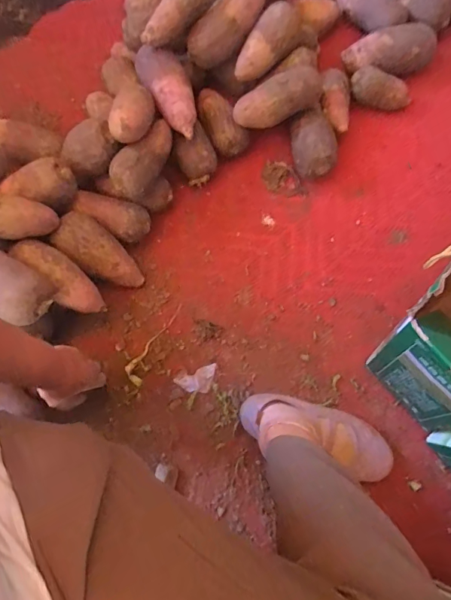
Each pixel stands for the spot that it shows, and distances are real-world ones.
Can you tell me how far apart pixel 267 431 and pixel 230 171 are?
1.469ft

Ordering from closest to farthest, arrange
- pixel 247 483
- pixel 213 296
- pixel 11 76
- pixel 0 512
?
pixel 0 512 < pixel 247 483 < pixel 213 296 < pixel 11 76

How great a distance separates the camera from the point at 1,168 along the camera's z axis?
25.43 inches

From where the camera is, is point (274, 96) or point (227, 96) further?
point (227, 96)

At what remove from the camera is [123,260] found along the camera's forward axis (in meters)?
0.677

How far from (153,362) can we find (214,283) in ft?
0.548

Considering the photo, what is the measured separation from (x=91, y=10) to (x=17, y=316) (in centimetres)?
63.3

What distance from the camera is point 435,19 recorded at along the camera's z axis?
2.492 feet

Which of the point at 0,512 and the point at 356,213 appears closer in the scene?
the point at 0,512

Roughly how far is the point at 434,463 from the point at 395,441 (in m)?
0.062

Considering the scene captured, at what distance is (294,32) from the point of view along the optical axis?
26.59 inches

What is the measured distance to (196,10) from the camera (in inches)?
26.44

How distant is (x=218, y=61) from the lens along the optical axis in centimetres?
71.9

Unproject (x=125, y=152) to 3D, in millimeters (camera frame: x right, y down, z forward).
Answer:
(-154, -228, 652)

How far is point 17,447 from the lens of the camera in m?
0.343

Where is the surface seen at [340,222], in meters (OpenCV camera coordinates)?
(0.203, -0.136, 0.739)

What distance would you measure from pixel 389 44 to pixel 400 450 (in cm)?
68.1

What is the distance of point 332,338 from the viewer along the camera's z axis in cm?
69.6

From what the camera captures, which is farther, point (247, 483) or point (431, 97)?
point (431, 97)

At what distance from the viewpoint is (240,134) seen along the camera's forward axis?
2.408ft

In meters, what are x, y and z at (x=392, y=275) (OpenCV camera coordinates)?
(0.282, -0.041, 0.708)

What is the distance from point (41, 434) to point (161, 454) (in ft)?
1.091

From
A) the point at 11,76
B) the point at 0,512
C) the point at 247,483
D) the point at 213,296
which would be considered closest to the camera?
the point at 0,512
